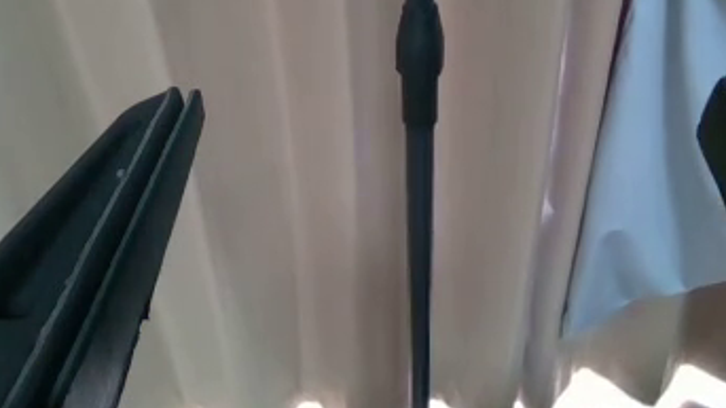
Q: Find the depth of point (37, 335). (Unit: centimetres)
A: 10.4 cm
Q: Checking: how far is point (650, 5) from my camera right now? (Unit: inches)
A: 24.3 in
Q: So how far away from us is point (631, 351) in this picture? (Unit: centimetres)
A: 104.2 cm
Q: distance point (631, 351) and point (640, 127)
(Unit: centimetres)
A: 46.7 cm
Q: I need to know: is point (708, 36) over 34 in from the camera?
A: Nope
